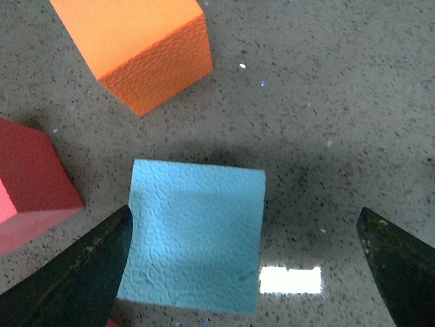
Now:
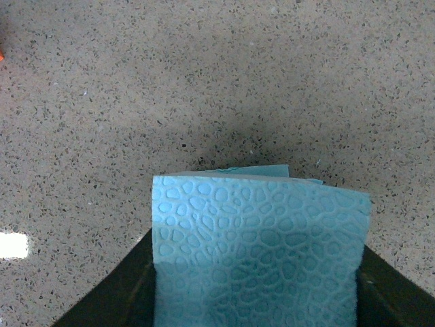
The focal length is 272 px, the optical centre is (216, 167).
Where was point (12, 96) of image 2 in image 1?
[225, 110]
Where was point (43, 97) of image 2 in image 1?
[259, 110]
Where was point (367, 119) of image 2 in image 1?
out of view
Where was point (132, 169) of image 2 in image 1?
[371, 189]
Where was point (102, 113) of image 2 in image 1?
[330, 126]
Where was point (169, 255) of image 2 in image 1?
moved
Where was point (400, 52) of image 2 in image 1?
out of view
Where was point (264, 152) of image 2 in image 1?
out of view
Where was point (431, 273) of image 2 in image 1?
out of view
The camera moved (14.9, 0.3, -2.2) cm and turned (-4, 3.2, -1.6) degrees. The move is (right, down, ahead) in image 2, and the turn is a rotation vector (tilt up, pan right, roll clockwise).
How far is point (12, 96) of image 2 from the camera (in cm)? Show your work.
In image 1: (225, 110)
Lens distortion: small
With the camera's turn undone = (225, 110) rotated by (4, -3.2, 1.6) degrees = (212, 90)
Parallax in x = 212 - 12 = 200 px
Pixels from centre = 212 - 216 = -4 px
Depth = (focal length * move right - pixels from centre * move ahead) / parallax = (272 * 14.9 - (-4) * (-2.2)) / 200 = (4052.8 - 8.8) / 200 = 4044 / 200 = 20.2 cm
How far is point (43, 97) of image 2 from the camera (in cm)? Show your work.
In image 1: (259, 110)
Lens distortion: small
With the camera's turn undone = (259, 110) rotated by (4, -3.2, 1.6) degrees = (246, 91)
Parallax in x = 246 - 43 = 203 px
Pixels from centre = 246 - 216 = 30 px
Depth = (focal length * move right - pixels from centre * move ahead) / parallax = (272 * 14.9 - 30 * (-2.2)) / 203 = (4052.8 - (-66)) / 203 = 4118.8 / 203 = 20.3 cm
